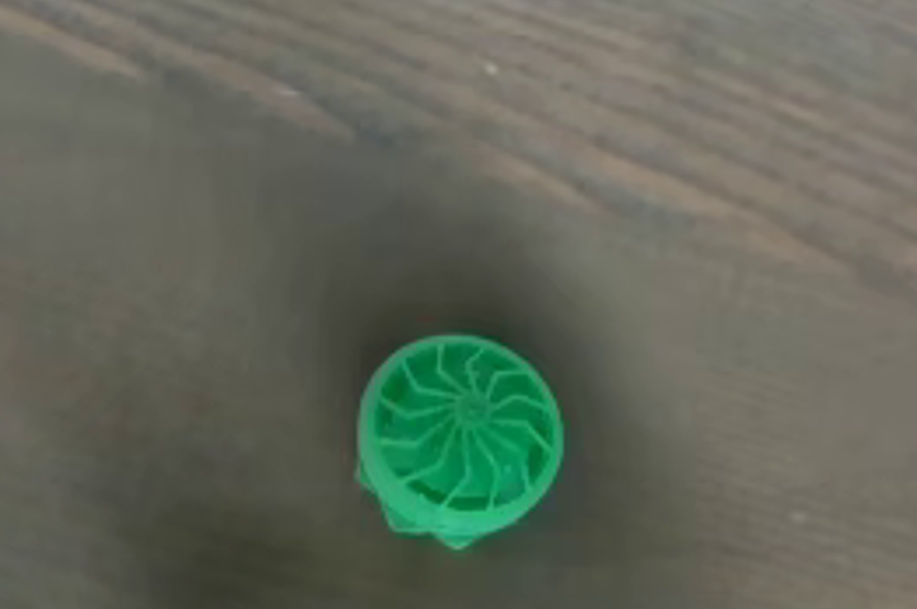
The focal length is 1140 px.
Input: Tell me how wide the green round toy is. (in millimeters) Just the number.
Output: 51
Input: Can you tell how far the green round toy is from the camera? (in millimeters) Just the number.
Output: 282
